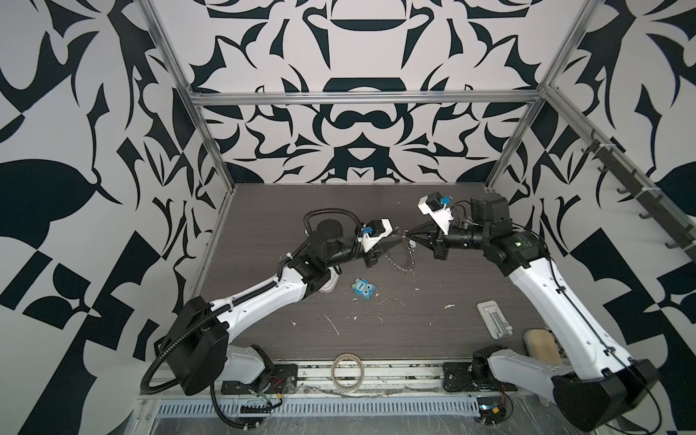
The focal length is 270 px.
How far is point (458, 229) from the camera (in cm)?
59.7
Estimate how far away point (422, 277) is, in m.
0.952
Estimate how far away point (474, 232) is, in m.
0.580
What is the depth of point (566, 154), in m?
0.847
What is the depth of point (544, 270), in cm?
47.1
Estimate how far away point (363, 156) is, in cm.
116.4
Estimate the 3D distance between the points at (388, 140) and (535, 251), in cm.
74.0
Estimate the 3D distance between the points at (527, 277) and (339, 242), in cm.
35.0
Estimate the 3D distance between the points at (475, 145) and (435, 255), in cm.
71.0
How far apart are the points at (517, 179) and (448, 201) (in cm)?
70.9
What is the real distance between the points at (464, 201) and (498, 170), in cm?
71.3
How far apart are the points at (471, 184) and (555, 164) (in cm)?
38.9
